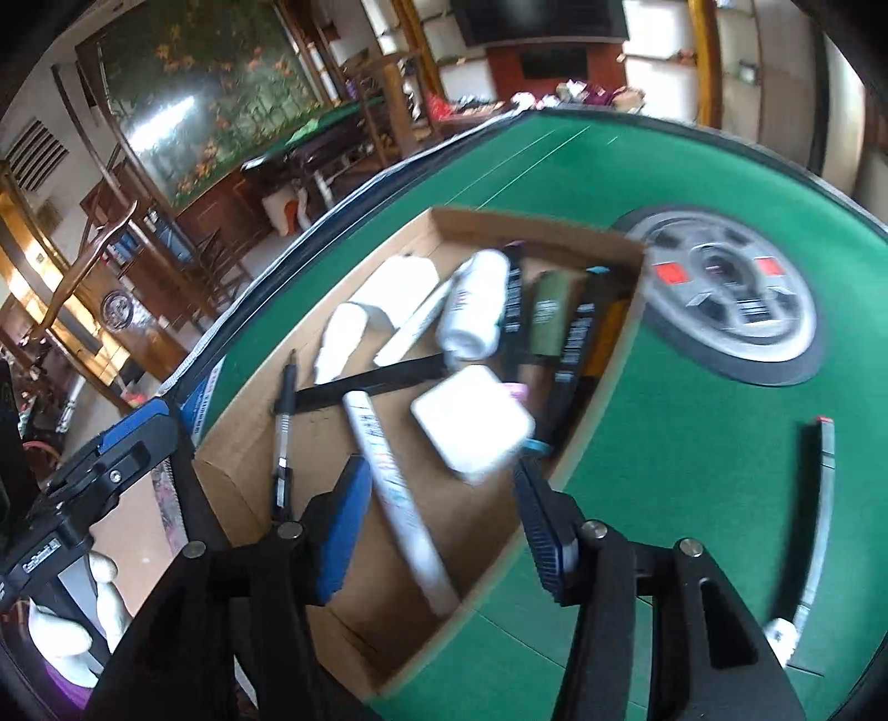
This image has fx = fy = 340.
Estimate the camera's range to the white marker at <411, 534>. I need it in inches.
6.1 in
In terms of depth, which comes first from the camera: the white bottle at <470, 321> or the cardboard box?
the cardboard box
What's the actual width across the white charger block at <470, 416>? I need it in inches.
1.9 in
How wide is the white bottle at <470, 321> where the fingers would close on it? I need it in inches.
1.4 in
